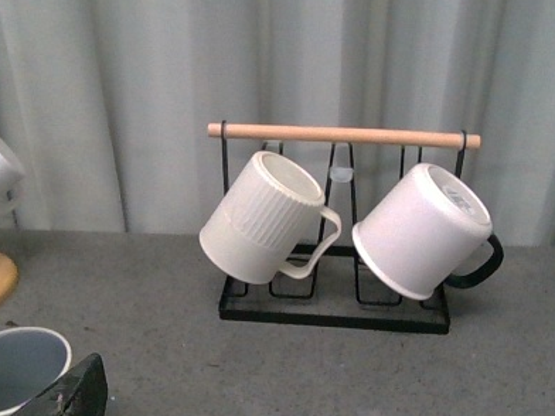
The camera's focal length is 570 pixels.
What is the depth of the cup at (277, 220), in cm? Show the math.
Actual size ≈ 11.2 cm
Edge pixels: (237, 278), (309, 176)
Size in the image = √((309 - 237)² + (278 - 176)²) = 125 px
Distance from the camera = focal length × actual size / size in the image = 570 × 11.2 / 125 = 51.1 cm
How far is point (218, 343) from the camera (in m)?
0.53
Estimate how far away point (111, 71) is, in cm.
61.6
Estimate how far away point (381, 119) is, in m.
0.66
